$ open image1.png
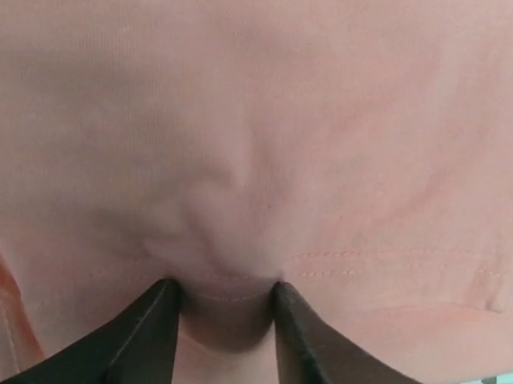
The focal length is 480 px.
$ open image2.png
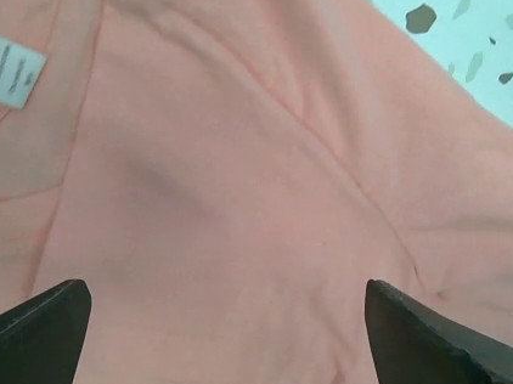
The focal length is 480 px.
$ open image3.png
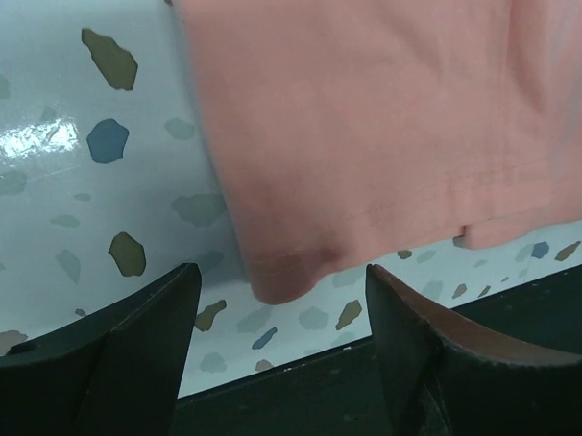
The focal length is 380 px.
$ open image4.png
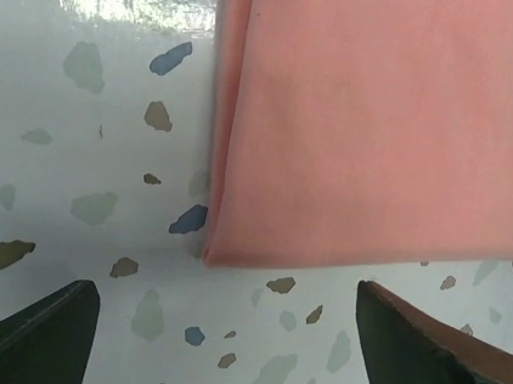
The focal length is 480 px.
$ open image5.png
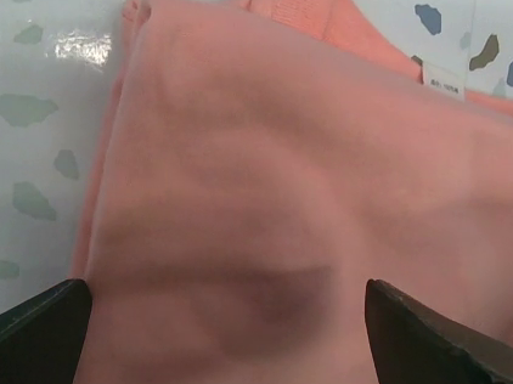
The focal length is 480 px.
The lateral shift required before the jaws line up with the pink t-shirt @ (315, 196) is 30 mm right.
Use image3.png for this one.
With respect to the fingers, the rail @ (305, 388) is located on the right.
